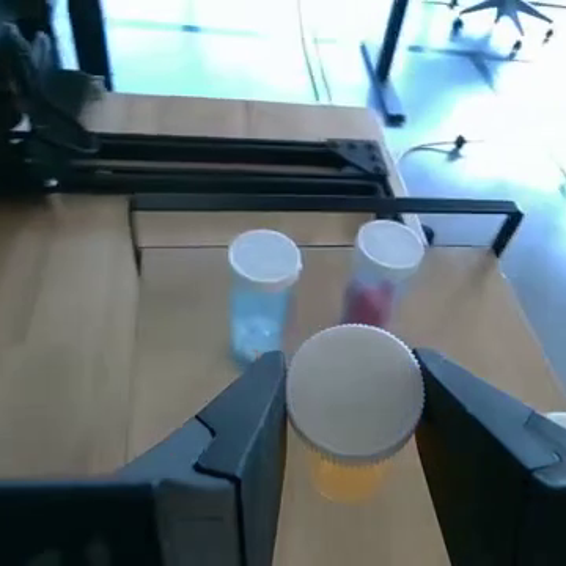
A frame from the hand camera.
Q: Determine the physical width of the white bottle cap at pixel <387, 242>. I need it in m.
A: 0.025
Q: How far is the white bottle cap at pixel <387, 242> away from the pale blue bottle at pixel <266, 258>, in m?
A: 0.048
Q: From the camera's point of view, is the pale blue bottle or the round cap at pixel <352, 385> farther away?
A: pale blue bottle
